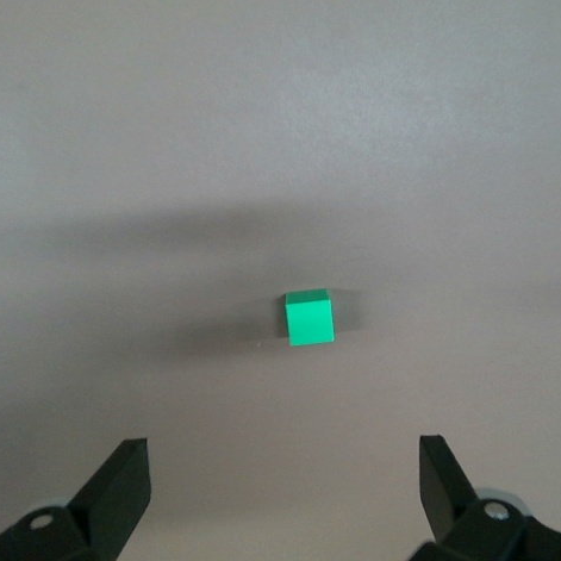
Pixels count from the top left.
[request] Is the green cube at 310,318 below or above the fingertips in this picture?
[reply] The green cube at 310,318 appears above the fingertips in the picture.
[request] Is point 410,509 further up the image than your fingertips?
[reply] No.
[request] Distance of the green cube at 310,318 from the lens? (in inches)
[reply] Maybe 14.4 inches.
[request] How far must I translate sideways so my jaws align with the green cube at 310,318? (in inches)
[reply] About 0.4 inches to the right, I think.
